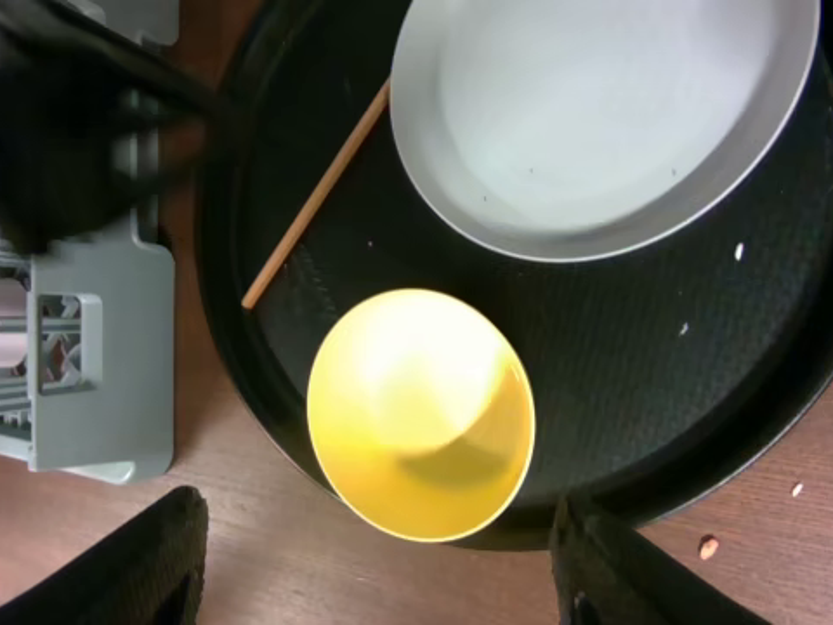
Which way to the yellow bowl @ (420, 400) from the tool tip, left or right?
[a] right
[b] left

a

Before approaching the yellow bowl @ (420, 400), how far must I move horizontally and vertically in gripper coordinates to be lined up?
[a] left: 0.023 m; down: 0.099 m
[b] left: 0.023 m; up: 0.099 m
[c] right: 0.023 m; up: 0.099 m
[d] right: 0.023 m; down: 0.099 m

d

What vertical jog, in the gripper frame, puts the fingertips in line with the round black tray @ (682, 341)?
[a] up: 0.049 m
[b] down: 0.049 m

b

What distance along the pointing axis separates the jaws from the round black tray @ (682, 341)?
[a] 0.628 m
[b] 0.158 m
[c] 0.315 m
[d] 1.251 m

b

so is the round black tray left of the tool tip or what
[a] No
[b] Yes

a

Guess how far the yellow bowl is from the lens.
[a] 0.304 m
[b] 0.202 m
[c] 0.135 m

a

